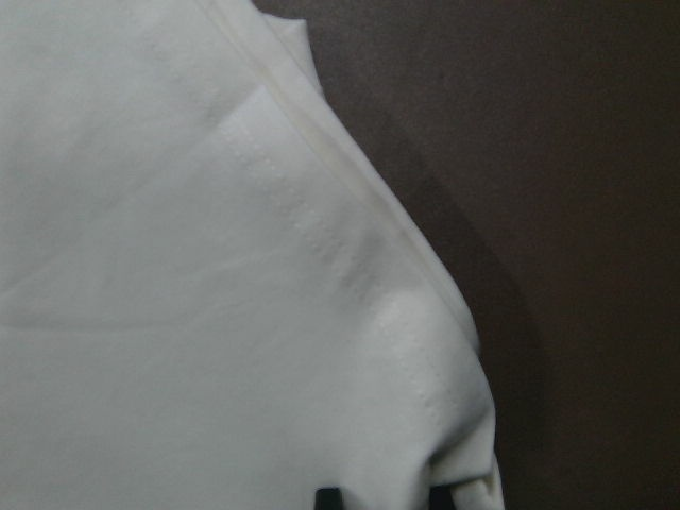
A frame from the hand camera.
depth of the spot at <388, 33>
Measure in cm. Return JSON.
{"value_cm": 15.5}
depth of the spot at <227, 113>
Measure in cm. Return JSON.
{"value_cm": 15.2}
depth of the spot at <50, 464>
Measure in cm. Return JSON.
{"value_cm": 14.8}
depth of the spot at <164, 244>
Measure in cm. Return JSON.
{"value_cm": 15.1}
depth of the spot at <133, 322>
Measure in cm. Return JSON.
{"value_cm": 15.0}
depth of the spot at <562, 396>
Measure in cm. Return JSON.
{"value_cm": 14.6}
